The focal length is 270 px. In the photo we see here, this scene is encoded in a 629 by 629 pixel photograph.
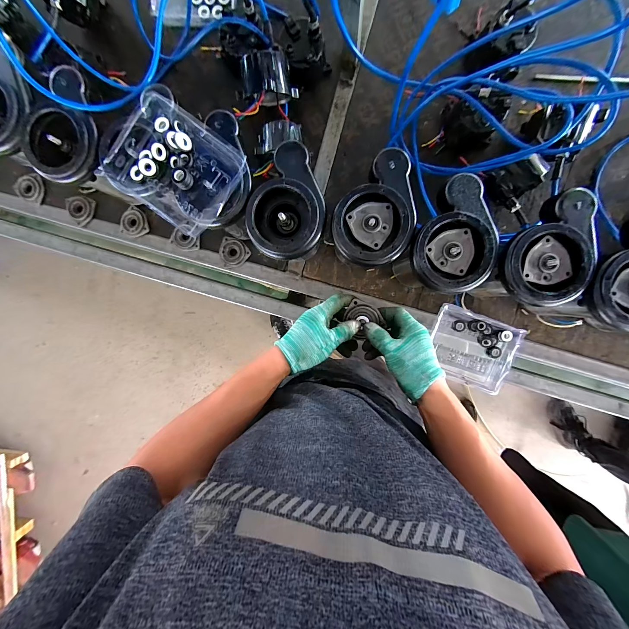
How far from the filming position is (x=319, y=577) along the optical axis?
165 millimetres

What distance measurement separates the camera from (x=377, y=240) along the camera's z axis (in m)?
0.40

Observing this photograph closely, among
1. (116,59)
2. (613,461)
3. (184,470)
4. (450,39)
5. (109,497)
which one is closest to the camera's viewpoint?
(109,497)

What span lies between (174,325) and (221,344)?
0.964 feet

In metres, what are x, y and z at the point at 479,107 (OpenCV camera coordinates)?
(0.288, -0.362, 0.463)

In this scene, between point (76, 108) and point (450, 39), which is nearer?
point (76, 108)

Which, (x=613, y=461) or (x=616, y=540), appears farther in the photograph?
(x=613, y=461)

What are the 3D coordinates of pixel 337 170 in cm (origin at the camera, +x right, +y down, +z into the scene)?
(4.9, -30.2, 55.7)

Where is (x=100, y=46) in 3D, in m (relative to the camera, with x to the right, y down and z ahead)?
(-0.488, -0.610, 0.604)

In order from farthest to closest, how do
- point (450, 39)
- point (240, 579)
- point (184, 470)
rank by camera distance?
point (450, 39) → point (184, 470) → point (240, 579)

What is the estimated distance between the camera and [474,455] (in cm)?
33.1

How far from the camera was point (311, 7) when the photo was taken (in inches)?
17.91

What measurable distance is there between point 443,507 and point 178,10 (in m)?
0.96

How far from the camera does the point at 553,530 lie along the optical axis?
11.86 inches

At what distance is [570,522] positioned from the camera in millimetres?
571

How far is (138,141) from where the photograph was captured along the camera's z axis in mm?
400

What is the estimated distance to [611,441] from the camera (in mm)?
1231

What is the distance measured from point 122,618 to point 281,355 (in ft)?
0.84

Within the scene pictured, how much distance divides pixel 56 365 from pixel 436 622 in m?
1.99

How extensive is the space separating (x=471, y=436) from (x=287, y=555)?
26.9 centimetres

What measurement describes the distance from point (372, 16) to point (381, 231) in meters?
0.50

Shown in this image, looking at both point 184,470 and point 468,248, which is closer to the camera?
point 184,470

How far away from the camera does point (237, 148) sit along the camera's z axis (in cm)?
40.6
